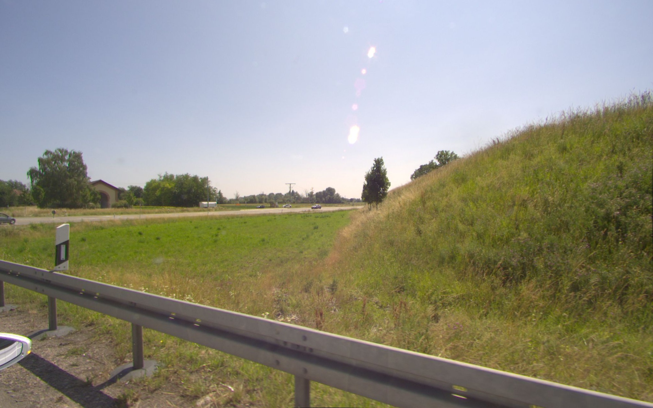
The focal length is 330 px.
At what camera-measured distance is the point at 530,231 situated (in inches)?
366

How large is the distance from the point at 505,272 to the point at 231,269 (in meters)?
13.9

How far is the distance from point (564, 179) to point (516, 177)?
2267 mm

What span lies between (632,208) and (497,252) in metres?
3.08

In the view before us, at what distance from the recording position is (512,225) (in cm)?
1017

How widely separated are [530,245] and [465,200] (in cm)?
594

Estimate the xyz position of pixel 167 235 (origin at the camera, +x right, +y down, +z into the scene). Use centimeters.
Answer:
(-1659, 258, 3486)

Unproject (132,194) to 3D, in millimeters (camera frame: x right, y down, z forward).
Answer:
(-46311, -3606, 79651)

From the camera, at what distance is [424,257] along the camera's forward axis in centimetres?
1182

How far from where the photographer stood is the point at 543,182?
36.8 feet

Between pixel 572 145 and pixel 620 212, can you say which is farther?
pixel 572 145

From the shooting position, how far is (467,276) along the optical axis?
9226 mm

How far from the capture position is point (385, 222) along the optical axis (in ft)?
58.2

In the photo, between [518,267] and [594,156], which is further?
[594,156]

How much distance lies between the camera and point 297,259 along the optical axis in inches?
859

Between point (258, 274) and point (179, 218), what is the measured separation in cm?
4787

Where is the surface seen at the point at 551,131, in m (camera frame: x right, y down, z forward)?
(9.95, -3.36, 14.76)

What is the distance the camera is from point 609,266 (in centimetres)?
743

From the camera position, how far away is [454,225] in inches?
476

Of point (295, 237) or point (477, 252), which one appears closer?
point (477, 252)

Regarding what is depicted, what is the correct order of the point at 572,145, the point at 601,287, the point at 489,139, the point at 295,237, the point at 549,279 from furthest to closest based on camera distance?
the point at 295,237 → the point at 489,139 → the point at 572,145 → the point at 549,279 → the point at 601,287

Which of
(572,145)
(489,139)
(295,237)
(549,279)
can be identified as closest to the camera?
(549,279)

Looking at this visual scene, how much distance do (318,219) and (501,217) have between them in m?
55.1
